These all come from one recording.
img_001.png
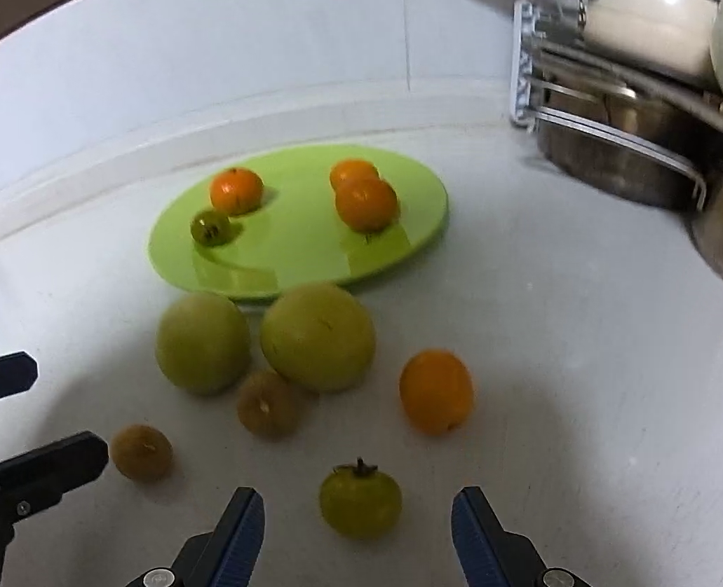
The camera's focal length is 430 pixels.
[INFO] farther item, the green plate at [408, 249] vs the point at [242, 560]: The green plate at [408, 249].
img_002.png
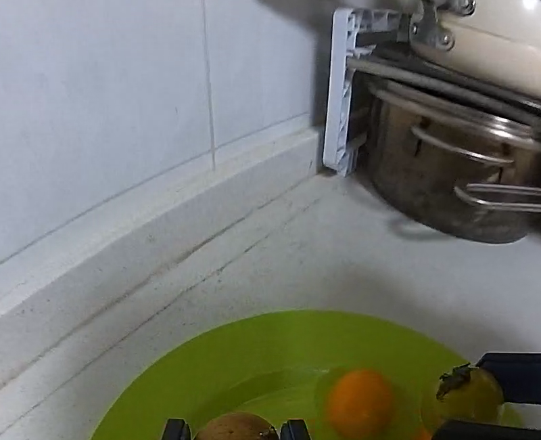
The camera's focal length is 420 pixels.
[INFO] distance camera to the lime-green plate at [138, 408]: 17 centimetres.
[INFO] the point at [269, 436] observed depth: 10 centimetres.
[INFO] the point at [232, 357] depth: 20 centimetres.
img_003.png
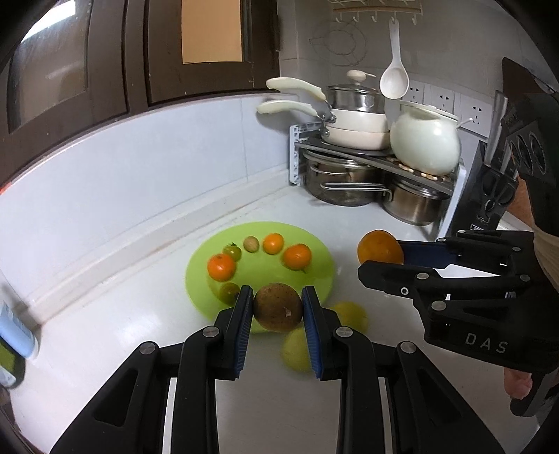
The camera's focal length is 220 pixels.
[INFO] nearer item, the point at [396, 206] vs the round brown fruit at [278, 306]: The round brown fruit at [278, 306].
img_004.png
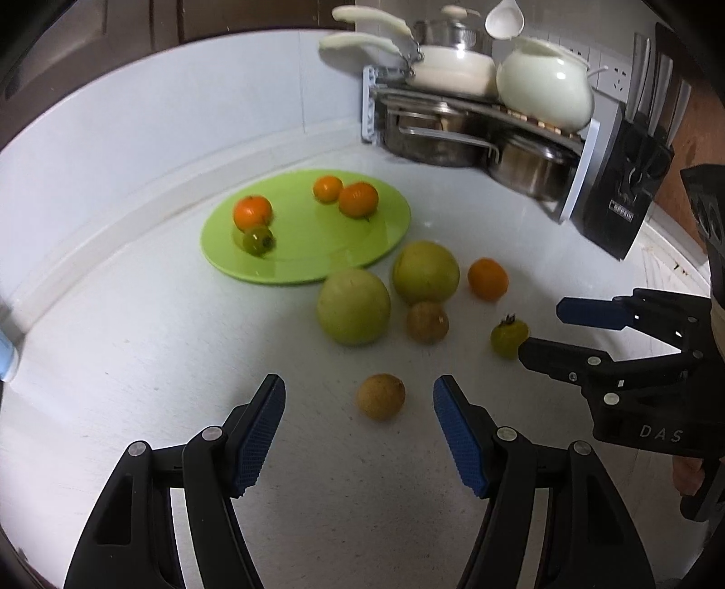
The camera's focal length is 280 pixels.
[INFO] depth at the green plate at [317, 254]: 25 centimetres.
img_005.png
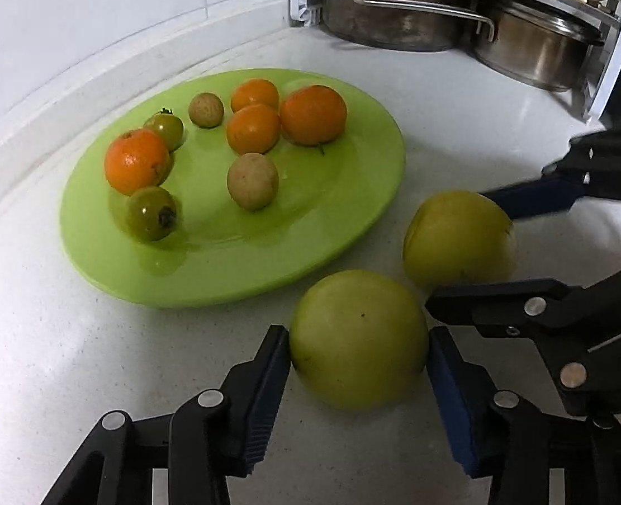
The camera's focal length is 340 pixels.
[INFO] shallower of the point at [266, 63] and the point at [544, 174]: The point at [544, 174].
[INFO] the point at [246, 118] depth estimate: 19 centimetres.
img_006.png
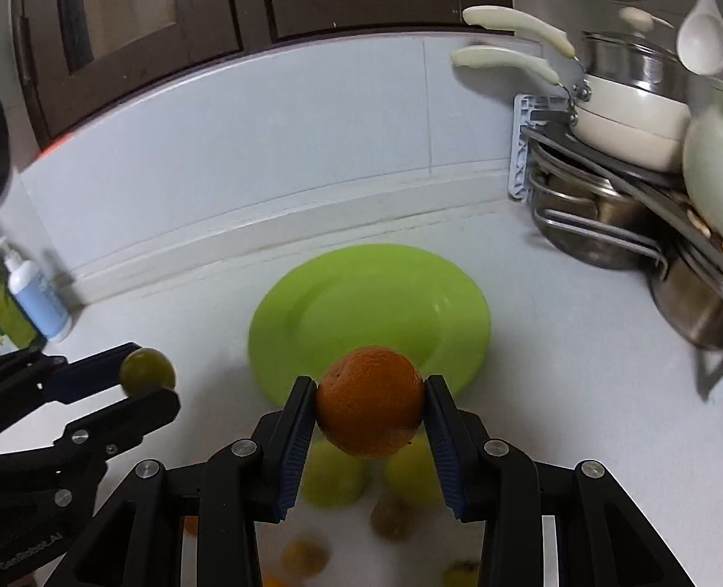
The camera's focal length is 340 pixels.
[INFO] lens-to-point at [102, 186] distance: 34 centimetres.
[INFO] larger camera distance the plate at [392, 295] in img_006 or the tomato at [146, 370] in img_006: The plate.
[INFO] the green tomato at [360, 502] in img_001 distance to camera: 13 centimetres.
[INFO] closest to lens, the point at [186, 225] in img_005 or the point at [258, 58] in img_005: The point at [186, 225] in img_005.
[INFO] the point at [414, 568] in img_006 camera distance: 16 centimetres.
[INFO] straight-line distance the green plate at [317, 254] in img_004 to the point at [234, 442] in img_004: 20 centimetres.
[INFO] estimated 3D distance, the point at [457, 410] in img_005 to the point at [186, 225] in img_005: 16 centimetres.
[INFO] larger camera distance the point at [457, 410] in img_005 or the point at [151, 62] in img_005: The point at [151, 62] in img_005.
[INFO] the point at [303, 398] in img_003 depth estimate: 18 centimetres.
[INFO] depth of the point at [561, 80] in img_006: 28 centimetres.
